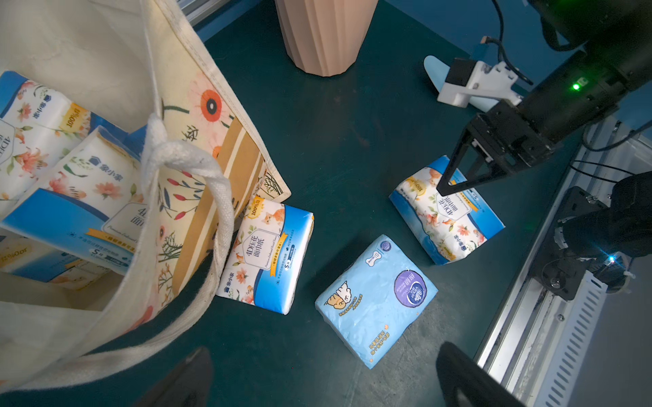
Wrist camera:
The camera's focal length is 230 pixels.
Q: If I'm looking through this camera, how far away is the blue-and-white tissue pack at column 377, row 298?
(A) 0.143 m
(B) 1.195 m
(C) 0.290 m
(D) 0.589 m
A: (C)
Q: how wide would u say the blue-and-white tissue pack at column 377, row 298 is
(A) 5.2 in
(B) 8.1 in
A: (A)
